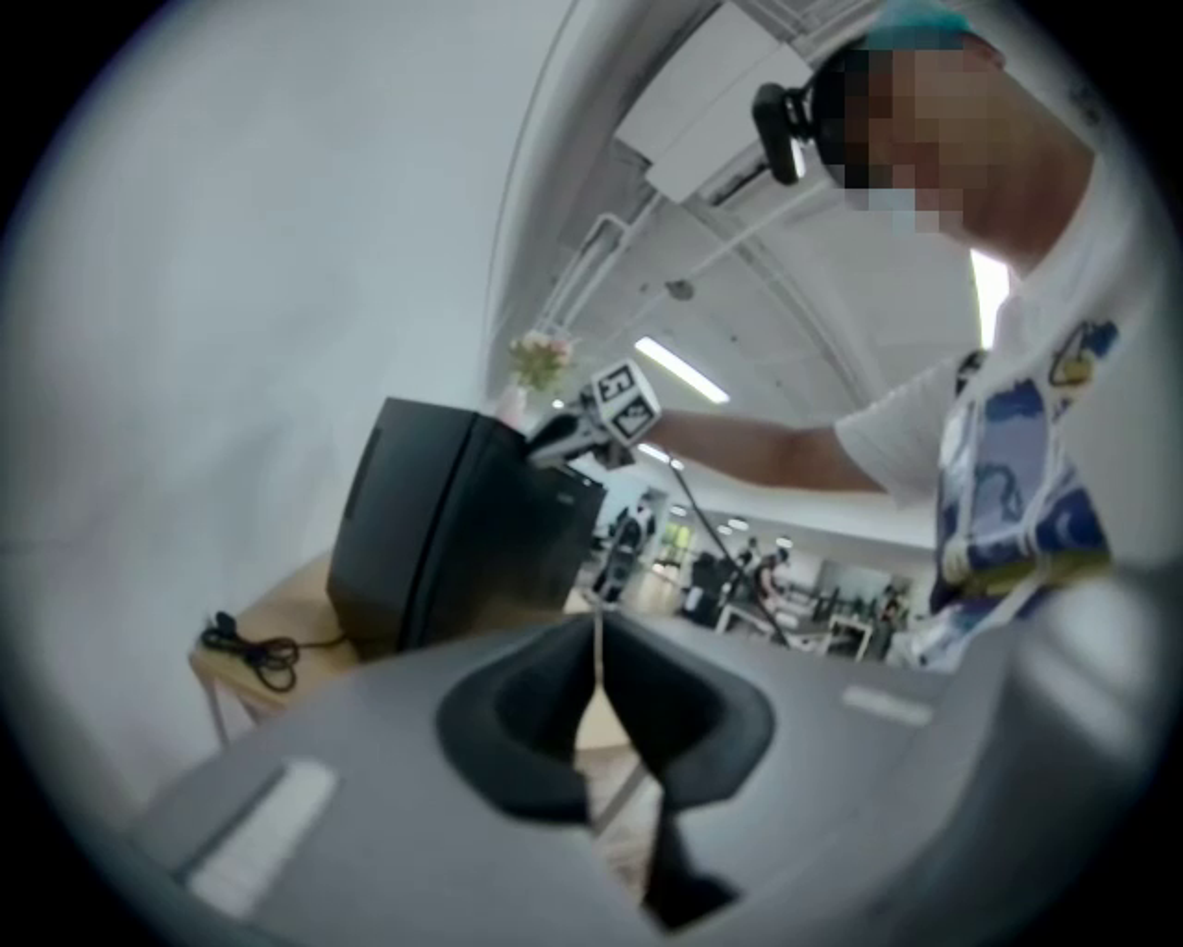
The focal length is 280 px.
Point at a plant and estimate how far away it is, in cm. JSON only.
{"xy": [540, 356], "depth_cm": 60.3}
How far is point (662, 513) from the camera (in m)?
5.152
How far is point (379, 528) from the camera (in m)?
0.383
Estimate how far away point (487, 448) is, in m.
0.340
